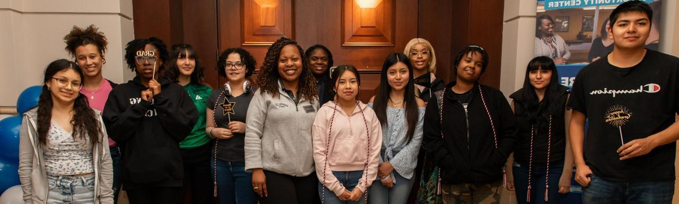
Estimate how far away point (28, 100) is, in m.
2.666
